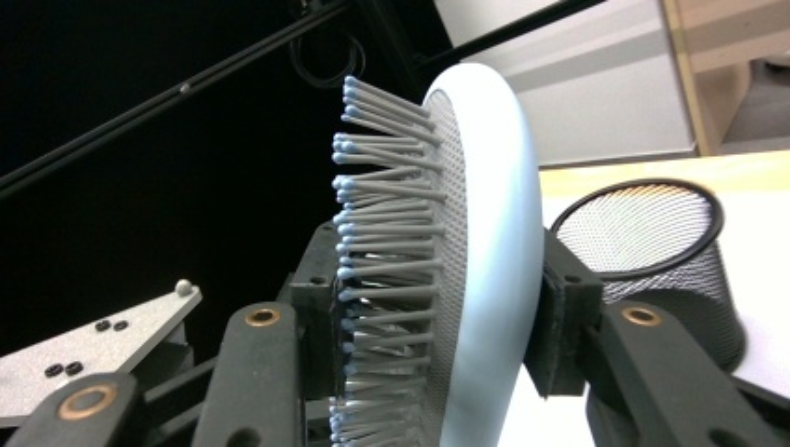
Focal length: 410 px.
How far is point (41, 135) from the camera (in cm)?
101.9
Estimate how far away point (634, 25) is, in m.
1.189
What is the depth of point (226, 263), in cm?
131.6
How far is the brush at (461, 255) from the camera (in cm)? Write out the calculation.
Real size: about 3.9 cm
Opposite edges: (337, 254), (540, 256)
Size in pixels = sqrt((540 - 337)^2 + (256 - 254)^2) = 203 px
Distance = focal length * real size / size in pixels = 410 * 3.9 / 203 = 7.9 cm
